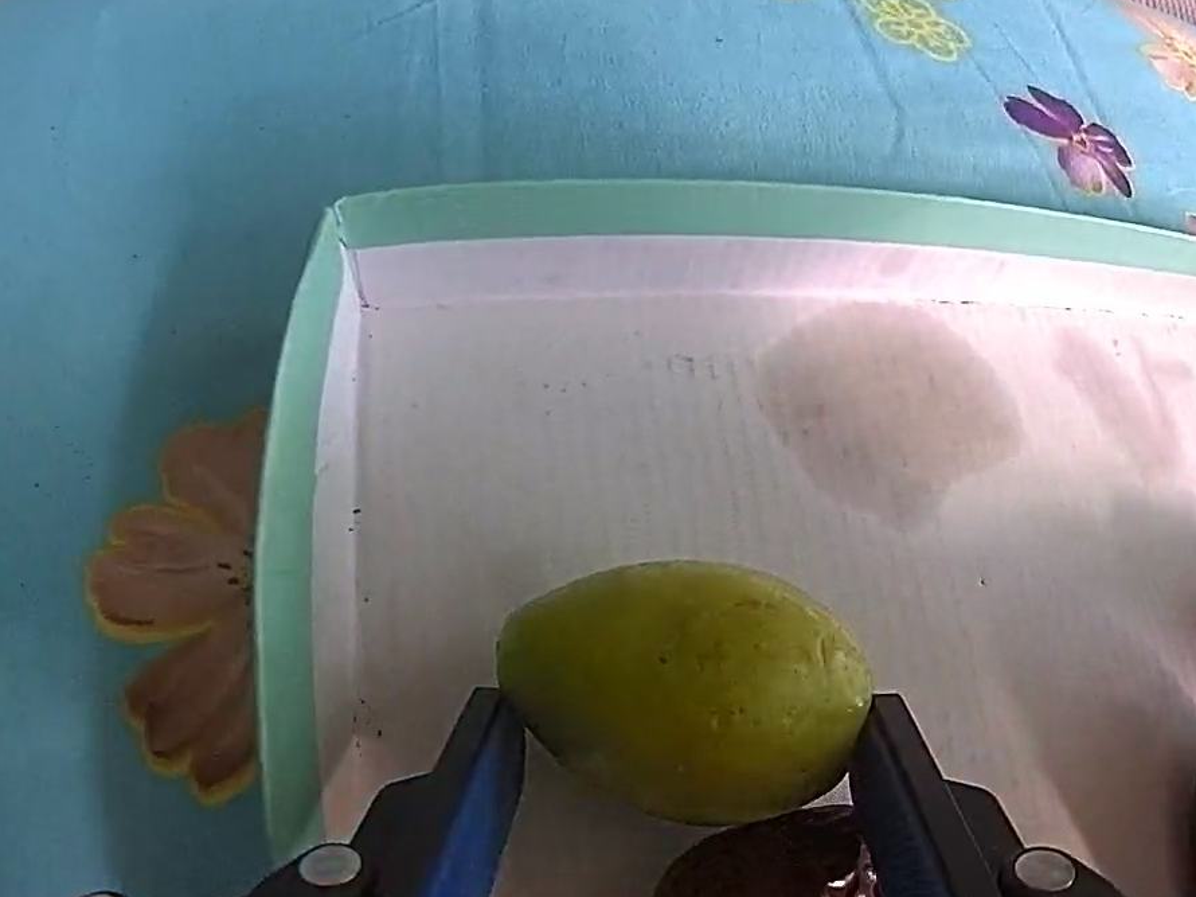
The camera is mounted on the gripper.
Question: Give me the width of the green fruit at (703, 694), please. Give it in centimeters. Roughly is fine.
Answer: 5cm

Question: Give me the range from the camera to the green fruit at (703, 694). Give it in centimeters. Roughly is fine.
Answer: 10cm

